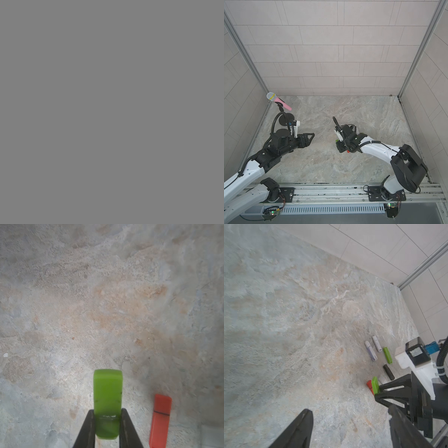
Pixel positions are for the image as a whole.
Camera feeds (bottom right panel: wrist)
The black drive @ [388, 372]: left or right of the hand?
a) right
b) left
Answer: a) right
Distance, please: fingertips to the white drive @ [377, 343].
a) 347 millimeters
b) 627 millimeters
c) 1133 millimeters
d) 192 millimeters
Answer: a) 347 millimeters
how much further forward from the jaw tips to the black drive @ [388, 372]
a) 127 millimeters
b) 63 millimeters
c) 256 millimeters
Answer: c) 256 millimeters
